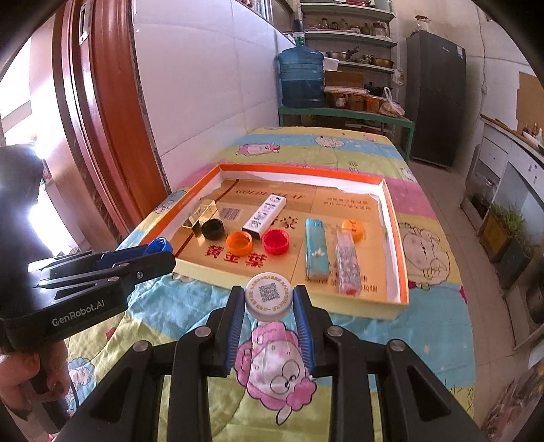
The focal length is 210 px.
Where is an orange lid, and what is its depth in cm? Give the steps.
Position in the image: (238, 241)
Edge pixels: (228, 247), (252, 239)
Span in pixels = sqrt((252 - 228)^2 + (247 - 239)^2) = 25 px
Physical span: about 3.0 cm
Depth = focal length * physical span / span in pixels = 210 * 3.0 / 25 = 25.2 cm
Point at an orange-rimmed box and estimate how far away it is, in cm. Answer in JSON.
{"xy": [314, 186], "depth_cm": 34.5}
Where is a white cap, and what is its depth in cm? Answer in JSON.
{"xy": [269, 293], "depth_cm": 12.1}
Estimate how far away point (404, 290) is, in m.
0.157
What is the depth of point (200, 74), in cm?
37.9
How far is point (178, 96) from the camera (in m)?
0.340
